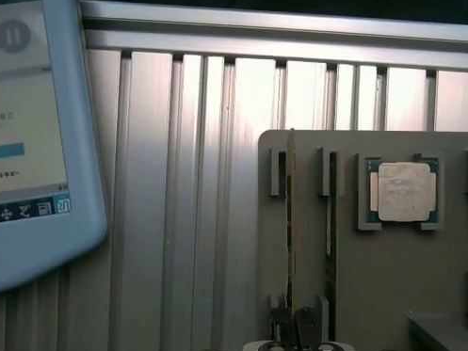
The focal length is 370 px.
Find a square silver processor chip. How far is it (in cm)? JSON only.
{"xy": [401, 186], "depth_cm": 26.9}
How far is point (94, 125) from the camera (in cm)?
26.2
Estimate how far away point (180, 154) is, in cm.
28.5
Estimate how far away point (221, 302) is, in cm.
28.5
